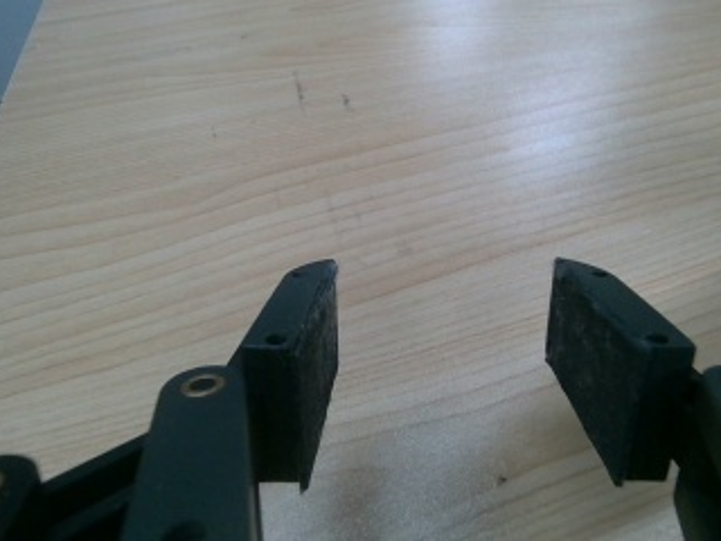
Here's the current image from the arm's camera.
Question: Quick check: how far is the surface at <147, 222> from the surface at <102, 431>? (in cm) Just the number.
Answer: 8.5

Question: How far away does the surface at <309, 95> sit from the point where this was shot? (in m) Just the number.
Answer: 0.244

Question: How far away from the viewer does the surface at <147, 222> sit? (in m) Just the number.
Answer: 0.197

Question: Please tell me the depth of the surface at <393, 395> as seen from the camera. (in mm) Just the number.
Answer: 138

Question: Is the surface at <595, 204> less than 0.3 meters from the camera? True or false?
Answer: True.

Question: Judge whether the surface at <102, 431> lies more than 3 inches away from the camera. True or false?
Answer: True.

